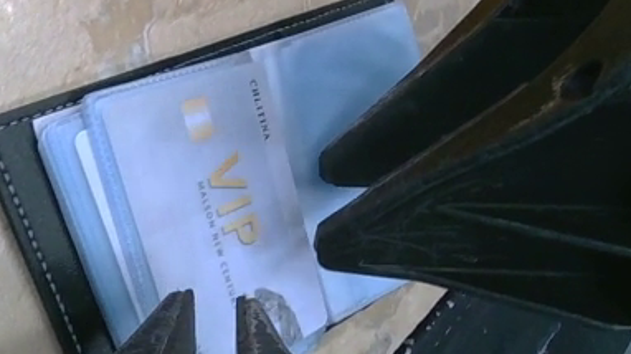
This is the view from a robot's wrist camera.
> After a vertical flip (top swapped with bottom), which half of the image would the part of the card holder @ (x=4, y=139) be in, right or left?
left
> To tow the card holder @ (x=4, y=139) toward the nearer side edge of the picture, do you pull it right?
no
